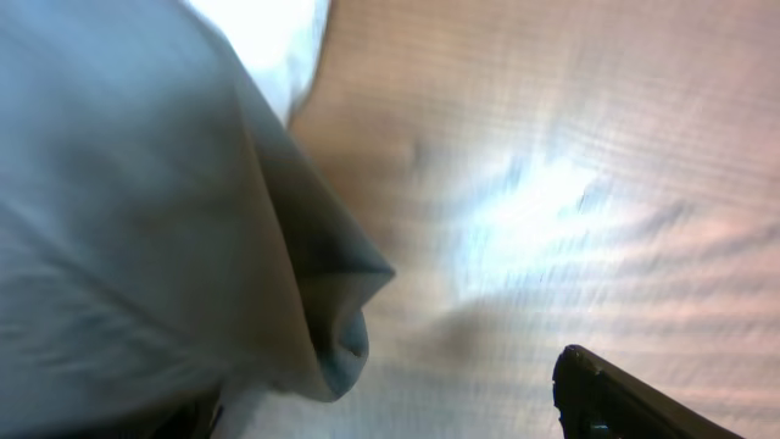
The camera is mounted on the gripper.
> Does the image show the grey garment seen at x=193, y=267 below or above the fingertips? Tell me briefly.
The grey garment seen at x=193, y=267 appears above the fingertips in the image.
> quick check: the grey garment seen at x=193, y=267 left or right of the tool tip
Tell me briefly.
That's left.
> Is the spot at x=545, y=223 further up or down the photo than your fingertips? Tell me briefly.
In the photo, the spot at x=545, y=223 appears further up.
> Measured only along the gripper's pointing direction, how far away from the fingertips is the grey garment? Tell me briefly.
The grey garment: 53 mm.
